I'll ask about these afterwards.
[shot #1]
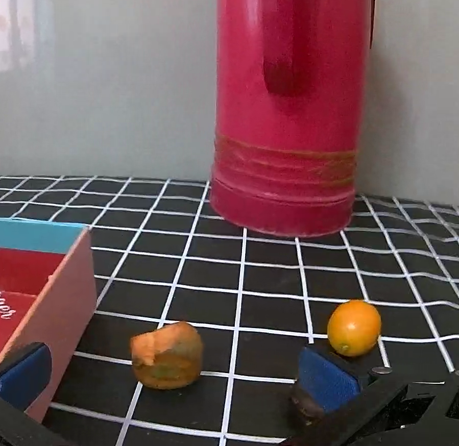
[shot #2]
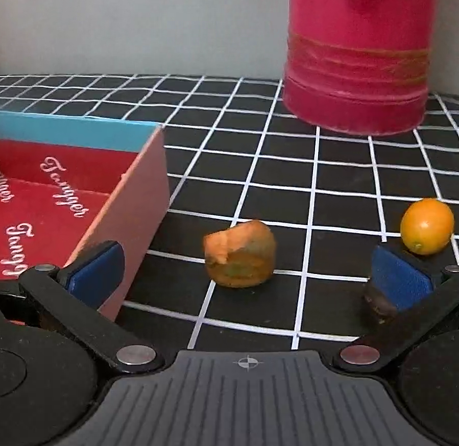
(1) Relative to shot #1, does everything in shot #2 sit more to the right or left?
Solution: right
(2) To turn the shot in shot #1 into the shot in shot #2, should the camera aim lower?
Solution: yes
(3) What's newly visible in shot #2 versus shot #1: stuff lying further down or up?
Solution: down
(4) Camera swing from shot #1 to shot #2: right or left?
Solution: left
